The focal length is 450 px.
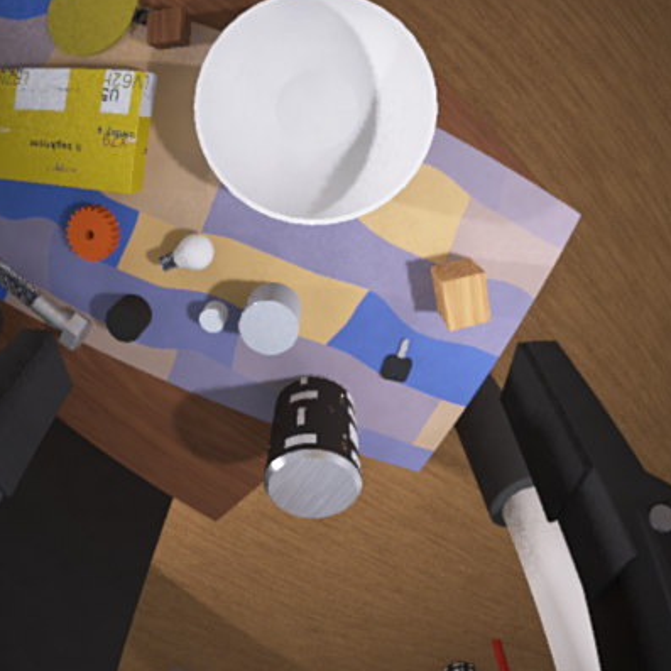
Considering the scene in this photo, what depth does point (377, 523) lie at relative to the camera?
146.4 centimetres

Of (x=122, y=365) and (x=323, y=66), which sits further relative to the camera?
(x=122, y=365)

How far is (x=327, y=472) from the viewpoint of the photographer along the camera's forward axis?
1.031ft

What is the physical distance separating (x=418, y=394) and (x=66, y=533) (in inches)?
22.13

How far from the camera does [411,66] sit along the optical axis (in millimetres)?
255

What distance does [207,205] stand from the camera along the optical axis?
0.34 metres

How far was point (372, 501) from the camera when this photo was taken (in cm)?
141.2

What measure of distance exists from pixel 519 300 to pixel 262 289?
0.742 ft

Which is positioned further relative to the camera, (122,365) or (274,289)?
(122,365)

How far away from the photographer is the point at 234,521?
145.1cm

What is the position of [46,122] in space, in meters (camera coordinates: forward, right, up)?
(0.273, -0.233, 0.163)

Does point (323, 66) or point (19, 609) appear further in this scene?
point (19, 609)

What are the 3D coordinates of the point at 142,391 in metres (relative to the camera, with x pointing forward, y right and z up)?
(0.412, -0.190, -0.058)

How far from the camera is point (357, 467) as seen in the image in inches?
12.76

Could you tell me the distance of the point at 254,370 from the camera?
0.40 m

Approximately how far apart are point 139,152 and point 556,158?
99.9 cm

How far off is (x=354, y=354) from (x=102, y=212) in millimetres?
250

